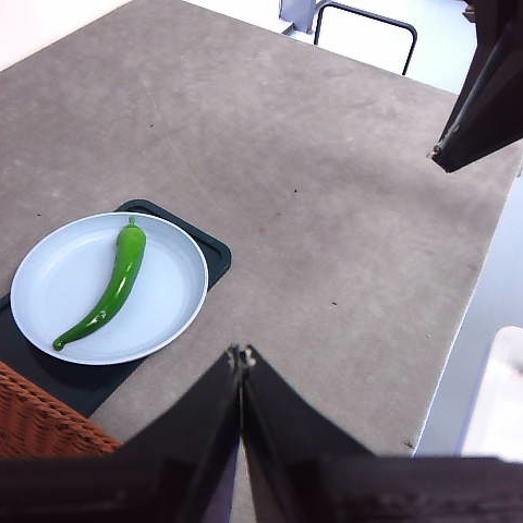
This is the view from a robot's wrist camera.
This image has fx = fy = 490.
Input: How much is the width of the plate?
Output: 20.2 cm
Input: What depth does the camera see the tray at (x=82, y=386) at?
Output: 47.1 cm
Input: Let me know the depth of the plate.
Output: 55.2 cm
